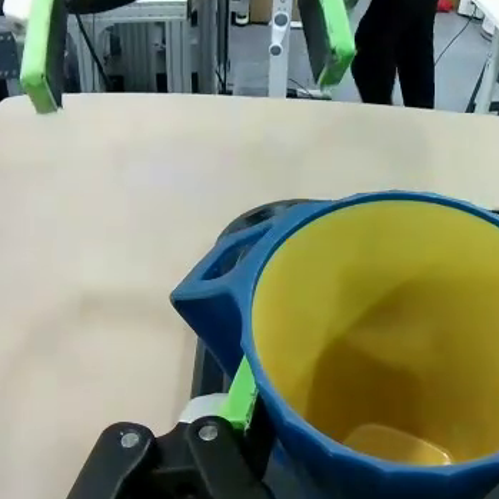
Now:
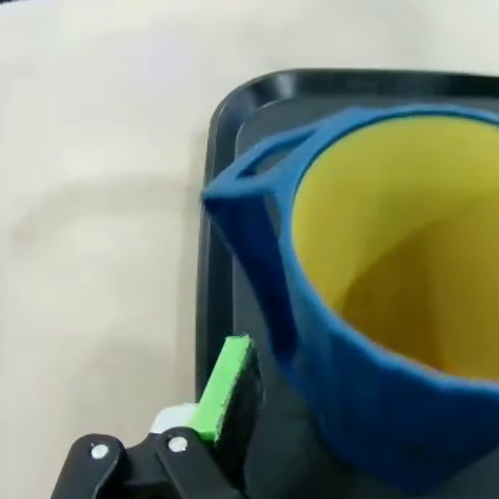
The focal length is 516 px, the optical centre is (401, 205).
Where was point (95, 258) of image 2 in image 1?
[105, 357]
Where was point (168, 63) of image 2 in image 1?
[180, 178]
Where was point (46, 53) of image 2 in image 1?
[70, 153]
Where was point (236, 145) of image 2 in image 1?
hidden
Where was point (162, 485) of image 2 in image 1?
on the gripper
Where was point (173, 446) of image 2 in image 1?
on the gripper
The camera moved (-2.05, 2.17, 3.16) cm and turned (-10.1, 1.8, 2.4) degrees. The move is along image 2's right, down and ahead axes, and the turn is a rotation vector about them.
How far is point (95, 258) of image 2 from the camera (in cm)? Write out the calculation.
In image 1: (105, 357)
Lens distortion: too large to triangulate
Depth ≈ 21.8 cm
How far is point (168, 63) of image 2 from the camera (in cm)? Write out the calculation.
In image 1: (180, 178)
Lens distortion: too large to triangulate
Depth ≈ 33.2 cm
